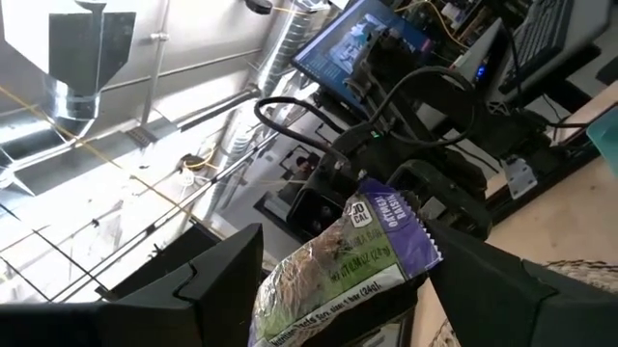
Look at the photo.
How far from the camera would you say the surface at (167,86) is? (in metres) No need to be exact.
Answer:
Estimated at 3.5 m.
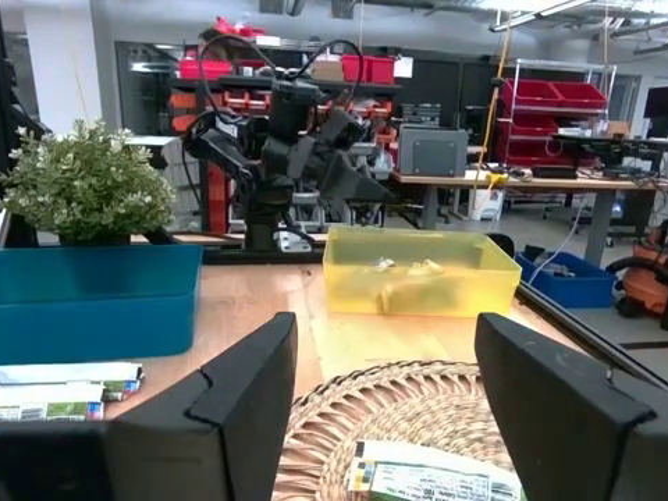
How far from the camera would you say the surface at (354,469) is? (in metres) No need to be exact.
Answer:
Estimated at 0.3 m.
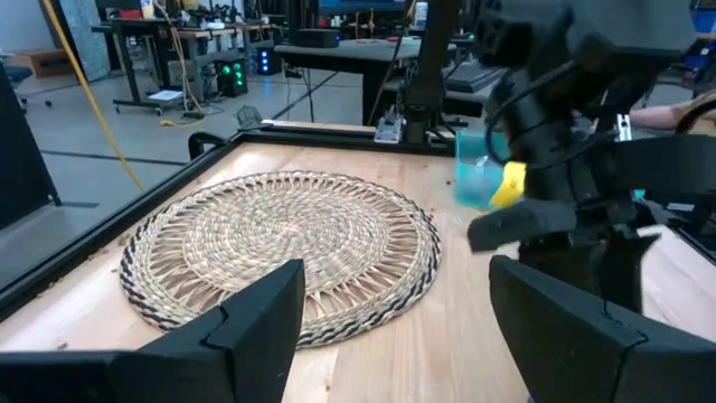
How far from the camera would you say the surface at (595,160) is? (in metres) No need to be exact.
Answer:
Estimated at 0.2 m.
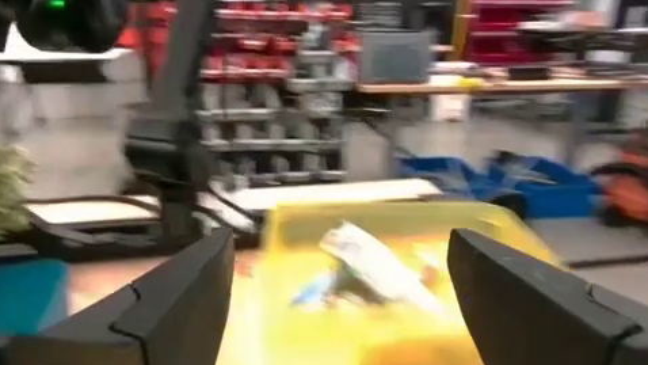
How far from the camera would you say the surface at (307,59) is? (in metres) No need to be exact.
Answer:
Estimated at 2.0 m.
